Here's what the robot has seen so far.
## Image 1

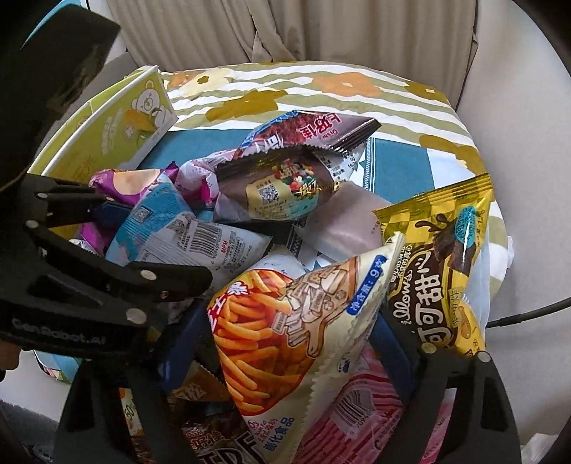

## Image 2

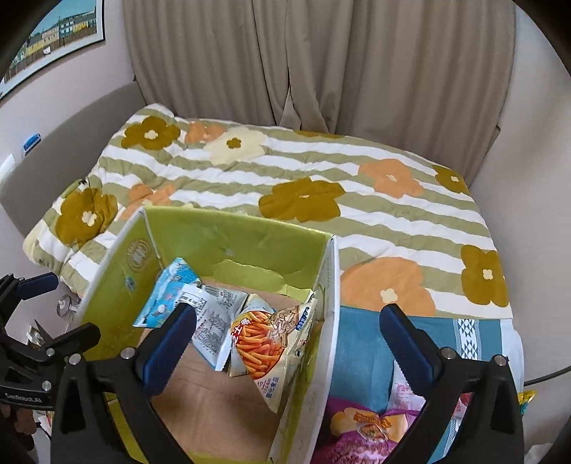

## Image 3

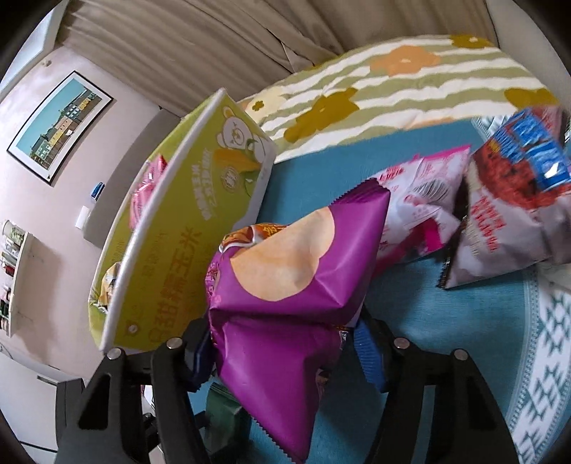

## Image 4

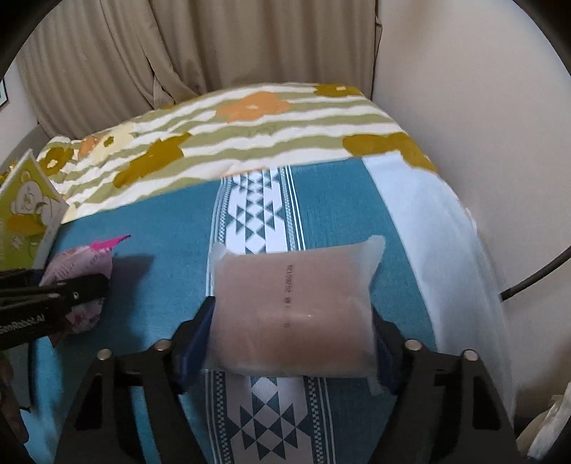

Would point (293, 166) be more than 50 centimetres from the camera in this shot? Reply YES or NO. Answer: NO
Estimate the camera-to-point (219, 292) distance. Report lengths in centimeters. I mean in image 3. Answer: 8.2 centimetres
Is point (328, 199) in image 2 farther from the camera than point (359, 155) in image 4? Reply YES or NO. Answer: YES
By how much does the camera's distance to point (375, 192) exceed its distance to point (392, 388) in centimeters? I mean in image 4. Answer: 11.8 centimetres
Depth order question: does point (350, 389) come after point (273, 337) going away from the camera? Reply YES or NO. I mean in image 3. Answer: YES
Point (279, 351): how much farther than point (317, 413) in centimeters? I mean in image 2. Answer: 6.4 centimetres
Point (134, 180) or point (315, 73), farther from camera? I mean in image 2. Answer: point (315, 73)
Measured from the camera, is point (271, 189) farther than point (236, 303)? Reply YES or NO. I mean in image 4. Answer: YES
